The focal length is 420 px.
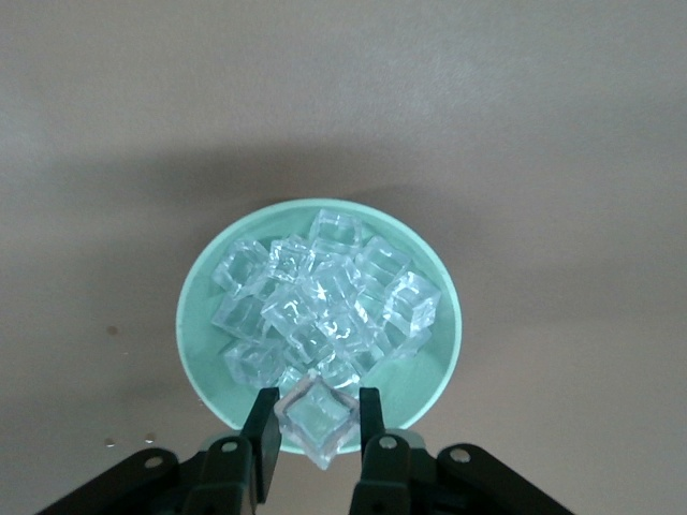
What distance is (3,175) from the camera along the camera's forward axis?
0.219 m

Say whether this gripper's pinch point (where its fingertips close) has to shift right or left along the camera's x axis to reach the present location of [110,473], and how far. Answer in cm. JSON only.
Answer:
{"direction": "left", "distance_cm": 4.9}

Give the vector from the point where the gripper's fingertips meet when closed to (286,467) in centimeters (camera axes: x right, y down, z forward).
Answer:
(-3.0, 8.2, 11.7)

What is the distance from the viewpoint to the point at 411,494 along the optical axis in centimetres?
10.4

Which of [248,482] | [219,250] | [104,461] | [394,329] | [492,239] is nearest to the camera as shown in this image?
[248,482]

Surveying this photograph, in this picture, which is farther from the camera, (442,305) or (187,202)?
(187,202)

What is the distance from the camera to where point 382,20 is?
0.656ft

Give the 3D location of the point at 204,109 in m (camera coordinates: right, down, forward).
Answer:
(-0.072, -0.076, 0.211)

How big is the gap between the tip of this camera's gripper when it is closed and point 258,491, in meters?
0.044

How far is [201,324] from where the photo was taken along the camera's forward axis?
0.203 meters

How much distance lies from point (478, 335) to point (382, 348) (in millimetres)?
74

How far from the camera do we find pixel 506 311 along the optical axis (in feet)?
0.817

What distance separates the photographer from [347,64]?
206mm

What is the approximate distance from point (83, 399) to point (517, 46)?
0.325 m

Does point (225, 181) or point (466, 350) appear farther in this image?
point (466, 350)

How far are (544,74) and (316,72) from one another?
11.6cm

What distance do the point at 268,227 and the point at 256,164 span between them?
4.7 cm

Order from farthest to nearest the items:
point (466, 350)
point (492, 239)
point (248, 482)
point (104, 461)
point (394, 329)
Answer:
point (104, 461)
point (466, 350)
point (492, 239)
point (394, 329)
point (248, 482)

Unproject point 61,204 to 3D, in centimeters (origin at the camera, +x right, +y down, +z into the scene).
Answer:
(-15.5, -3.0, 22.4)

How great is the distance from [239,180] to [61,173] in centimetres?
9.5

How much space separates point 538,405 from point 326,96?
0.232 metres

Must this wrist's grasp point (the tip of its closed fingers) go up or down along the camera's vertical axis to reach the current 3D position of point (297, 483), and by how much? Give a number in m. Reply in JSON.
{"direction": "down", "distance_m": 0.096}

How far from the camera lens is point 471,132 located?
217 millimetres

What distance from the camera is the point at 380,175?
8.78 inches

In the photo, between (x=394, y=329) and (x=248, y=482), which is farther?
(x=394, y=329)

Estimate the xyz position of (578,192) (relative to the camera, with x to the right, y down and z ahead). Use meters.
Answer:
(0.128, -0.037, 0.228)

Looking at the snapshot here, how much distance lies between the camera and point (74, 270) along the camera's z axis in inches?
9.30
